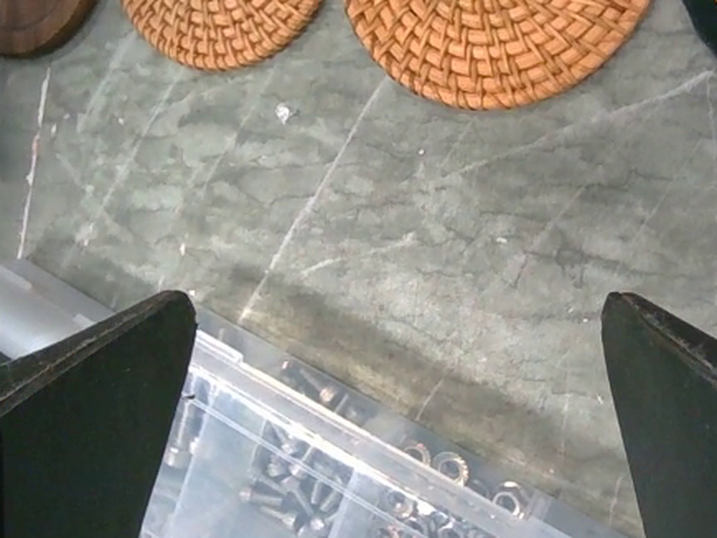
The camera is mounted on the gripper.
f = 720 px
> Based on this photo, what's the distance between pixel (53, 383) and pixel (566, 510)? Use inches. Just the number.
7
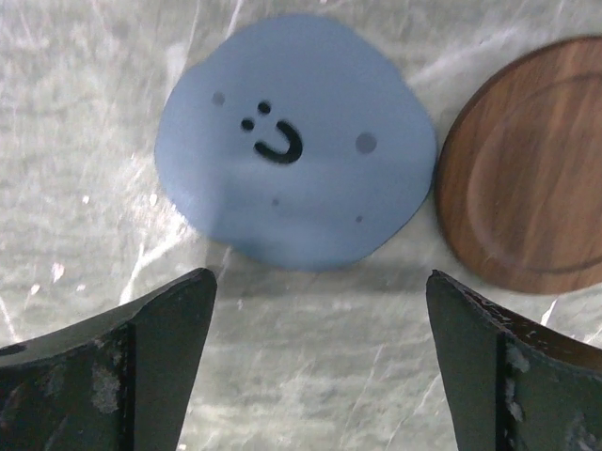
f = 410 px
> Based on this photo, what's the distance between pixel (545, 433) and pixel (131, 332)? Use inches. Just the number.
3
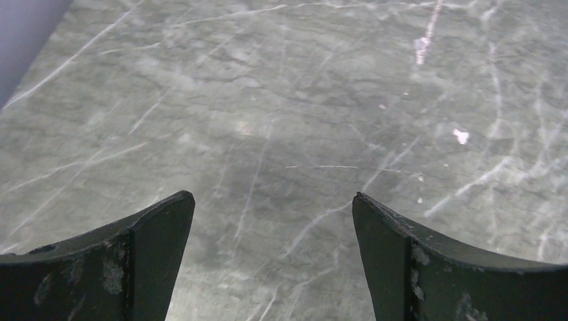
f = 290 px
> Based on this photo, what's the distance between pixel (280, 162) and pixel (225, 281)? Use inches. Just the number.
3
